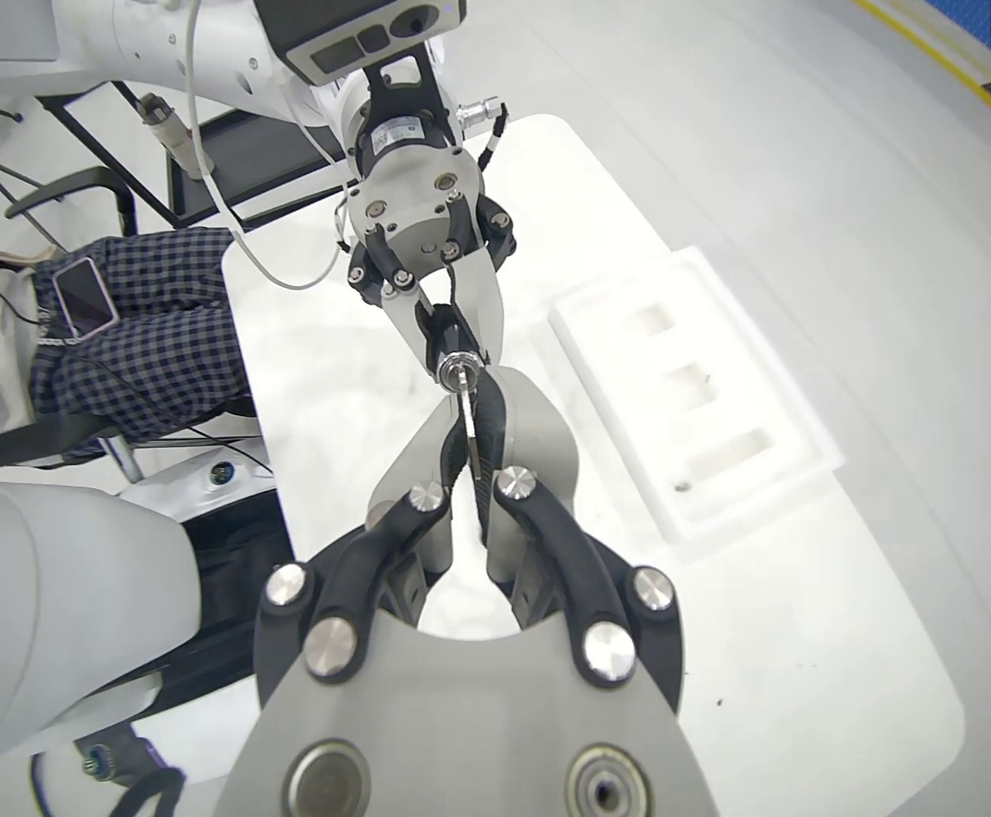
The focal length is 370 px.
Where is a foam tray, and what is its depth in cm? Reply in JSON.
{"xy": [635, 419], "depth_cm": 41.3}
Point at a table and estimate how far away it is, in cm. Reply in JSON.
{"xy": [774, 656], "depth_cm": 35.7}
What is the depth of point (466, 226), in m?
0.181
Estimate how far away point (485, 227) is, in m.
0.192
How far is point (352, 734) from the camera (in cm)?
5.0
